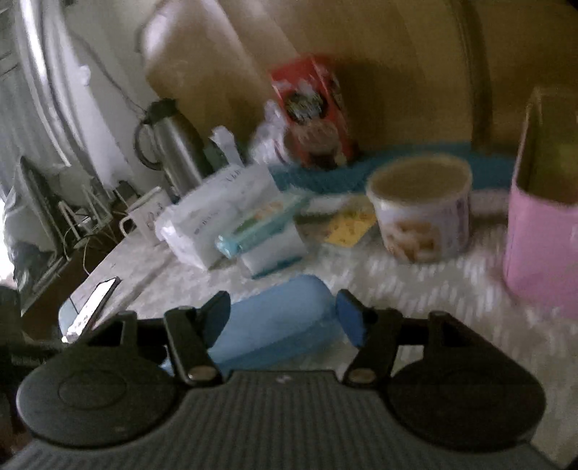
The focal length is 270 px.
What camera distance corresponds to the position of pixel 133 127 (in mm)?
710

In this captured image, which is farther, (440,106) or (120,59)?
(120,59)

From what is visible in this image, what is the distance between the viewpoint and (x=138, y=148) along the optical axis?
55.1cm

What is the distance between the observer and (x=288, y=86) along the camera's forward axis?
0.346 m

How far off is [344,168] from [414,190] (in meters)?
0.229

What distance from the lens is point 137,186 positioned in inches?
28.83

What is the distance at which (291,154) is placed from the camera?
426 millimetres

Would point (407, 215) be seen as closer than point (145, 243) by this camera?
Yes

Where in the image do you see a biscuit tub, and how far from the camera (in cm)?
[421, 208], 14.7 cm

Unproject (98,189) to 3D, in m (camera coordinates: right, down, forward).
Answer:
(-0.656, -0.162, 0.789)

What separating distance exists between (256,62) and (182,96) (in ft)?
0.794

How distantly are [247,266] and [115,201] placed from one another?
2.273 feet

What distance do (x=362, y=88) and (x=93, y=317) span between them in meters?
0.560

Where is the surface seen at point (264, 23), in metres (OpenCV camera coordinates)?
(-0.033, -0.380, 0.374)

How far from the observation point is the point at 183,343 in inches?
2.96

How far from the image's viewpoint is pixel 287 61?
413mm

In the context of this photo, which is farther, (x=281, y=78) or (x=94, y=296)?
(x=94, y=296)

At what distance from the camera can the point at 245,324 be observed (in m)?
0.146
